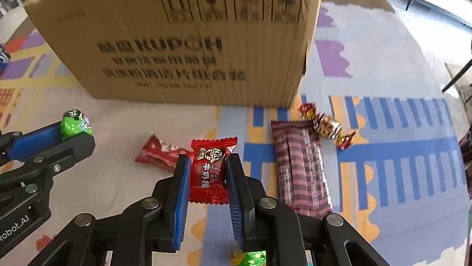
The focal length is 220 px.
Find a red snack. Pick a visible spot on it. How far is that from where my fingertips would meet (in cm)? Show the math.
Where the fingertips would meet: at (209, 161), depth ≈ 12.9 cm
Red snack: at (207, 167), depth ≈ 11.4 cm
Ahead = object depth - fingertip depth = 11.4 - 12.9 = -1.5 cm
Right of the fingertips ≈ -0.1 cm
Down from the fingertips ≈ -0.1 cm
Straight-line distance = √(ahead² + right² + down²) = √((-1.5)² + (-0.1)² + (-0.1)²) = 1.5 cm
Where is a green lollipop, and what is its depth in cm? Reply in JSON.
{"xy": [74, 121], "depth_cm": 13.3}
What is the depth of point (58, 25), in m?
0.15
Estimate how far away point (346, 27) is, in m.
0.26
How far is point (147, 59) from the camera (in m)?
0.17
